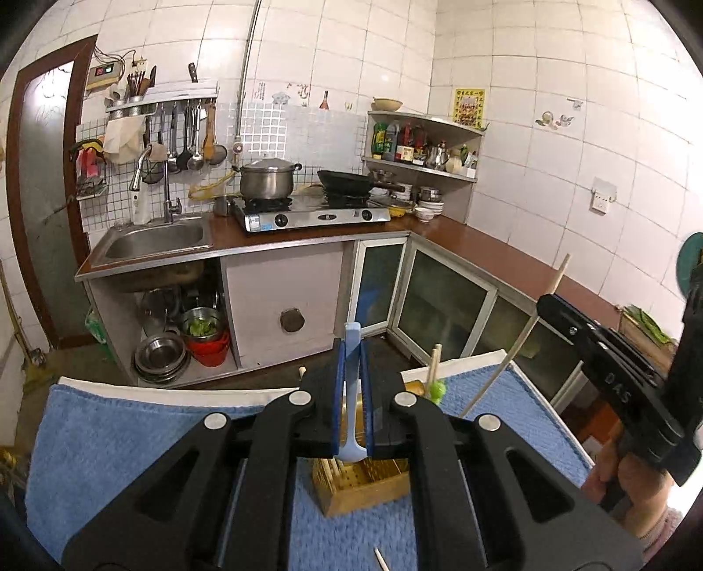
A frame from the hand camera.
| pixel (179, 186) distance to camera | 1.11 m. |
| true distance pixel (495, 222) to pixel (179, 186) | 1.80 m. |
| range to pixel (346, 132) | 1.52 m. |
